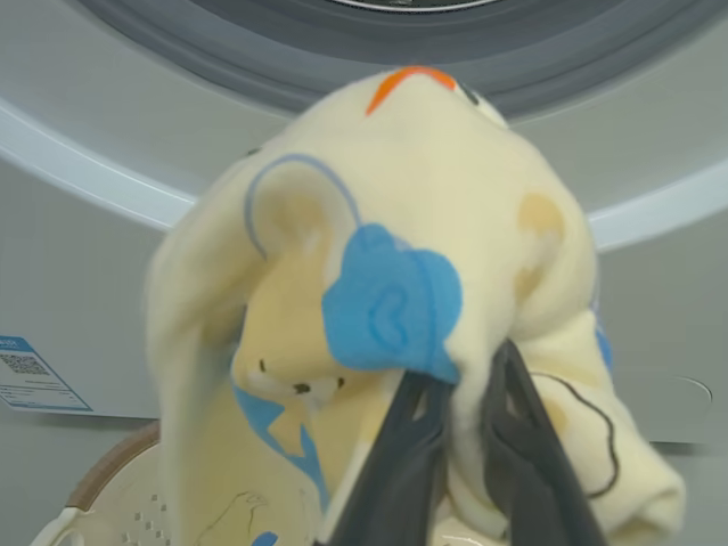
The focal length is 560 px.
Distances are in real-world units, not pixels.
Between the spot at pixel [75, 519] and the spot at pixel [318, 27], the distance is twenty-seven centimetres.
The spot at pixel [318, 27] and the spot at pixel [191, 168] differ in depth, and the closer of them is the spot at pixel [318, 27].
In this image, the depth of the spot at pixel [75, 519] is roughly thirty-one centimetres.
The range from the camera to the spot at pixel [7, 251] is thirty-one centimetres.
The distance from the camera to the spot at pixel [201, 11] is twenty-two centimetres.
